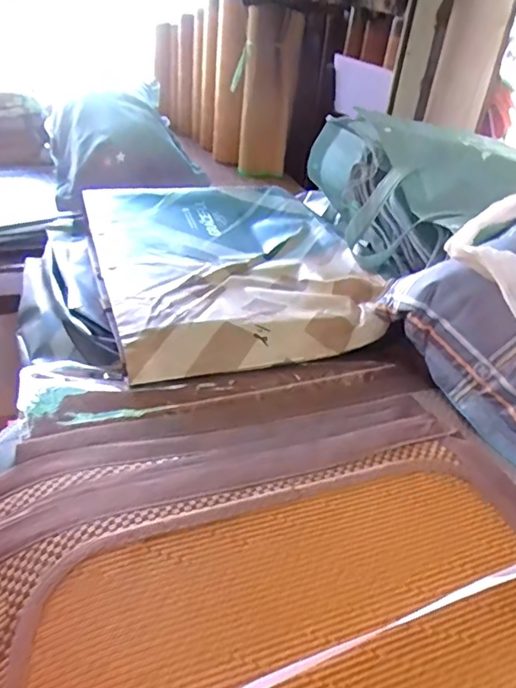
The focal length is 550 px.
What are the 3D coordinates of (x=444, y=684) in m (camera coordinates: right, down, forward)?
(0.121, 0.221, 0.356)

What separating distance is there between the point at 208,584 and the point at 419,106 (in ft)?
4.284

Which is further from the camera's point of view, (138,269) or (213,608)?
(138,269)

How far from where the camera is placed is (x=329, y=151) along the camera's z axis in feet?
3.335

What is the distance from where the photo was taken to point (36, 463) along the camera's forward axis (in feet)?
1.619

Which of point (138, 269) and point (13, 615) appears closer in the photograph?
point (13, 615)

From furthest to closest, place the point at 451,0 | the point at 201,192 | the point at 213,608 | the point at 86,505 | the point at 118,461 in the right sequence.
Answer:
the point at 451,0
the point at 201,192
the point at 118,461
the point at 86,505
the point at 213,608

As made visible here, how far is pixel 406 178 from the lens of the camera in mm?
847

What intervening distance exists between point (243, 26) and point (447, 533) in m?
2.294

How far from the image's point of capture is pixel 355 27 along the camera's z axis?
7.224 ft

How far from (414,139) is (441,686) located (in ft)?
2.421

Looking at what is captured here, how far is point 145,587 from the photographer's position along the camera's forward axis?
38.0 cm

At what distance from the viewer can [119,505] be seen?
44.3cm

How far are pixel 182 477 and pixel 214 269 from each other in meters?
0.409

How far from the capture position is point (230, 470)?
0.497m

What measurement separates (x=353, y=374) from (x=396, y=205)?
12.76 inches

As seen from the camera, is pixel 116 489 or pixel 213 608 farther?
pixel 116 489

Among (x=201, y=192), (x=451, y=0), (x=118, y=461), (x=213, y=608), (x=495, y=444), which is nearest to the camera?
(x=213, y=608)

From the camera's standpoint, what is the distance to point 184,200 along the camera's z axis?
3.434 feet

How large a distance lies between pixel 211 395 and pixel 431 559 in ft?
0.931

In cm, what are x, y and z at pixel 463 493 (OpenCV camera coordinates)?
(17.9, 13.1, 47.9)

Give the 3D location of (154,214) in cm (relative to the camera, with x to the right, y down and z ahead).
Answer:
(-18.7, -23.4, 98.8)

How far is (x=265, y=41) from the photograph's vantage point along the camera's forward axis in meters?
2.118
